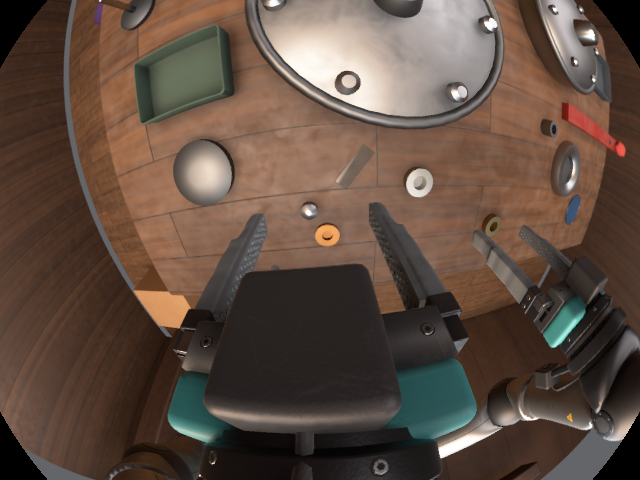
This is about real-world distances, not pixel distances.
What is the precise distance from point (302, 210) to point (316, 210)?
25 mm

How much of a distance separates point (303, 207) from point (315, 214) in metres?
0.026

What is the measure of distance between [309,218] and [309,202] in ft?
0.097

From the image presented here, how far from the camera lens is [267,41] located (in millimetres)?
216

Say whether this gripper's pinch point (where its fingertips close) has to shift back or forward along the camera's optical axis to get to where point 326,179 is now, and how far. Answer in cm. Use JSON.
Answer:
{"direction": "forward", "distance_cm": 21.4}

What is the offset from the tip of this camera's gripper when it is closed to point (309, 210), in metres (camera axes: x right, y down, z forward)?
(-0.016, -0.035, 0.222)

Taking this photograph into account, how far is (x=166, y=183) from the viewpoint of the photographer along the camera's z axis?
36.8cm

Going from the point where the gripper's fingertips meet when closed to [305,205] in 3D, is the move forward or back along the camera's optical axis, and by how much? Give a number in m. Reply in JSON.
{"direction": "forward", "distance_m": 0.222}

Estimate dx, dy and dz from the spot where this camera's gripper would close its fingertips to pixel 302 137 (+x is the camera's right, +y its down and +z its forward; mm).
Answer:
(-27, -155, 173)

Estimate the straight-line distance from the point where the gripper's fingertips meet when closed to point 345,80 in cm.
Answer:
21.2

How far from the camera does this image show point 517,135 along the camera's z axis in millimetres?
312

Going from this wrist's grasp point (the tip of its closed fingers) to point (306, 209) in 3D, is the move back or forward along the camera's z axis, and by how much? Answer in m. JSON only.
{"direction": "forward", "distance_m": 0.222}

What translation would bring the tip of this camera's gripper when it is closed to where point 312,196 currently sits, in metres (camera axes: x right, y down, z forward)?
(-0.011, -0.063, 0.230)

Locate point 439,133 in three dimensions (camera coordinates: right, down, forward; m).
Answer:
(0.222, -0.198, 0.331)

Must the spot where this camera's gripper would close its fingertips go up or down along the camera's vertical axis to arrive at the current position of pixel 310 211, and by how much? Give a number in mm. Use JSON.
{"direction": "up", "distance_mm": 34}

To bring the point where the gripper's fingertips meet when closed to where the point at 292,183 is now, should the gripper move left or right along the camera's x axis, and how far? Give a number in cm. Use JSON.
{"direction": "left", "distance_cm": 4.7}

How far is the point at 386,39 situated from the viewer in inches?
8.25

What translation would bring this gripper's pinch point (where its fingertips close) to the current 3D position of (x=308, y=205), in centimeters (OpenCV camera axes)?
(-1.8, -4.4, 22.1)

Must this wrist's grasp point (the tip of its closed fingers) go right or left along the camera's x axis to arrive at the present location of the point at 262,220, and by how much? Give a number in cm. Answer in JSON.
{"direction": "left", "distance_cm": 4.1}

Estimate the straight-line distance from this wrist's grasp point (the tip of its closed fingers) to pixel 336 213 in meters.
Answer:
0.254
